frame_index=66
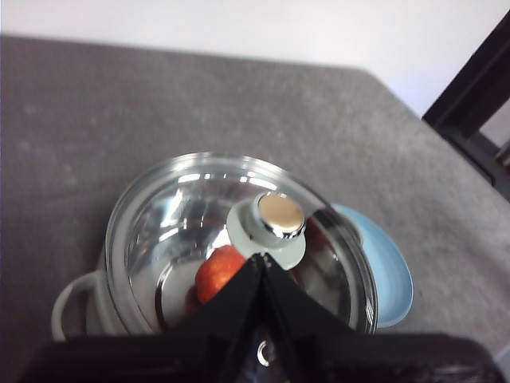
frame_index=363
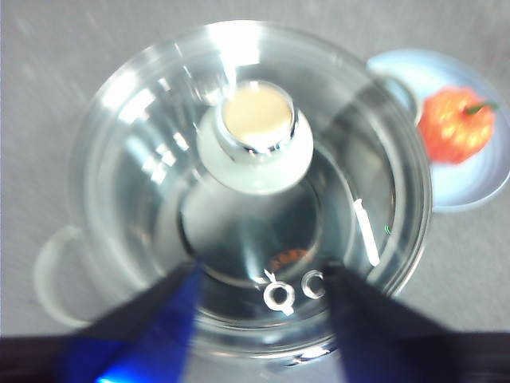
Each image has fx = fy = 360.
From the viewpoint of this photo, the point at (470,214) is 39.2 cm away.
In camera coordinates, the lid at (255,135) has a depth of 19.6 cm.
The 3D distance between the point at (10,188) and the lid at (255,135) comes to 32.7 cm.
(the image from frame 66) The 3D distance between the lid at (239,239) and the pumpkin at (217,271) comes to 7.7 cm.
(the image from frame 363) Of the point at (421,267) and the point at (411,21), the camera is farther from the point at (411,21).
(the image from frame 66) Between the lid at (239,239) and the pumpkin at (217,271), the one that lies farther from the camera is the pumpkin.
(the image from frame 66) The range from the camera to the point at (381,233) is 58.8 cm.
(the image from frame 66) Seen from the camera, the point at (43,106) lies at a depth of 52.3 cm.
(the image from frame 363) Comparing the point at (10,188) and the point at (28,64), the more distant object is the point at (28,64).
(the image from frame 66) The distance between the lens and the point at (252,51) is 87.9 cm.
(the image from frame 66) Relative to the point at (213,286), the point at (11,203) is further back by 7.8 cm.
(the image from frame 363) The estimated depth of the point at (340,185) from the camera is 31.6 cm.
